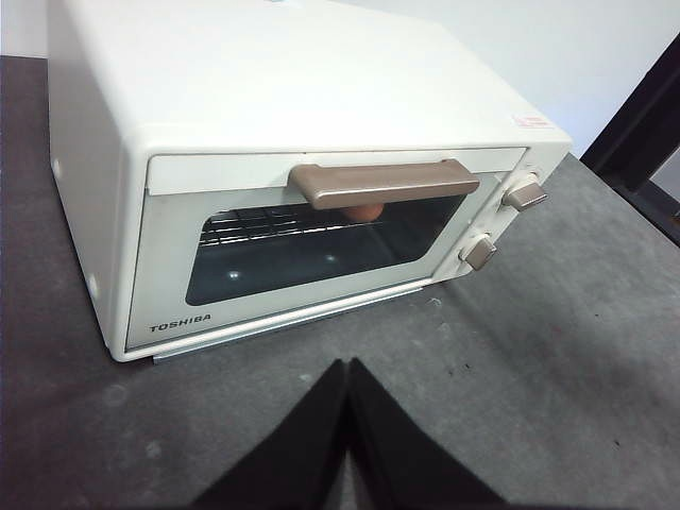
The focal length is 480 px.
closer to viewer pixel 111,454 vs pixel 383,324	Pixel 111,454.
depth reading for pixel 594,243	764 mm.
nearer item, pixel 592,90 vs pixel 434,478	Pixel 434,478.
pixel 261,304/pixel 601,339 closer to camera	Pixel 261,304.
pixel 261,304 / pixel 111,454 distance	135 mm.
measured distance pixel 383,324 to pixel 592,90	1184 mm.
